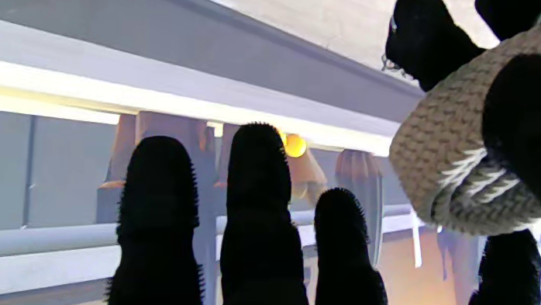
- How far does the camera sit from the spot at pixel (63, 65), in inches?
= 15.0
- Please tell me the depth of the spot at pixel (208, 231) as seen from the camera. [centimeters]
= 45.9
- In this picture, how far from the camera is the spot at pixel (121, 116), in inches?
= 16.2
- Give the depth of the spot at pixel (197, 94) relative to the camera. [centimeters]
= 47.0
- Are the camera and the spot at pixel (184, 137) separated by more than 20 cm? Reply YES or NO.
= YES
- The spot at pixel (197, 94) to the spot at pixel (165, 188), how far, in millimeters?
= 363
